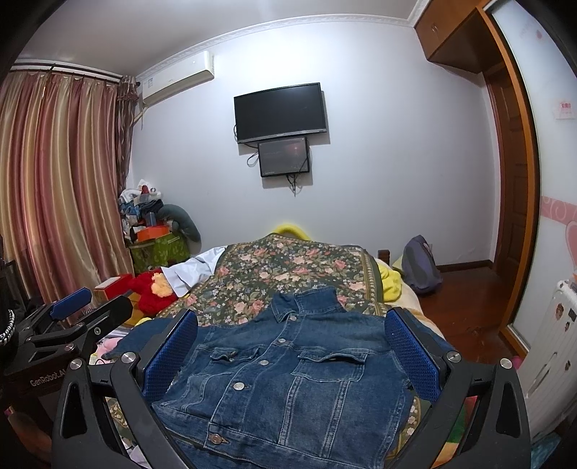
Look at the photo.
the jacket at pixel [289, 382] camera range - 29 cm.
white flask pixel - Not found.
